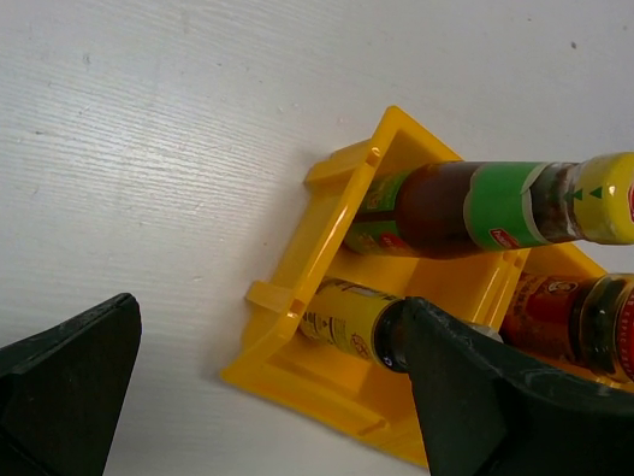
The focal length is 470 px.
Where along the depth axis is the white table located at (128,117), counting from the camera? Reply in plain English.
Somewhere near 27.8 centimetres.
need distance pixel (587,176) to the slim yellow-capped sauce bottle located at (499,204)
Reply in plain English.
~3.6 centimetres
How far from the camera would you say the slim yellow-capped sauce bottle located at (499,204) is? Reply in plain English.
Its depth is about 20.3 centimetres.
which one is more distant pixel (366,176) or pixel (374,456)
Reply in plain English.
Pixel (374,456) is the farther one.
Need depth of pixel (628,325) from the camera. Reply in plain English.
Somewhere near 26.2 centimetres.
